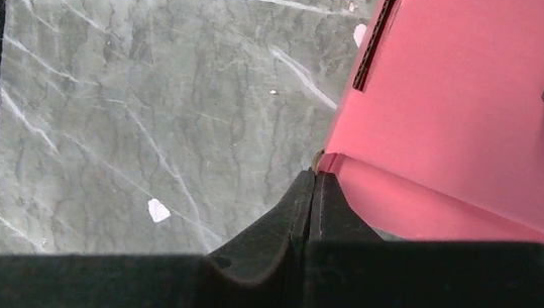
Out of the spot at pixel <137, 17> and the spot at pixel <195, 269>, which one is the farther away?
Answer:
The spot at pixel <137, 17>
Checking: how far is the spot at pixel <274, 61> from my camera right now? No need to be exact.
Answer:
~16 cm
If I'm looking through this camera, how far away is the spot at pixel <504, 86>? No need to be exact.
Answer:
~12 cm
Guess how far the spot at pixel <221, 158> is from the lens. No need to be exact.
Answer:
~18 cm
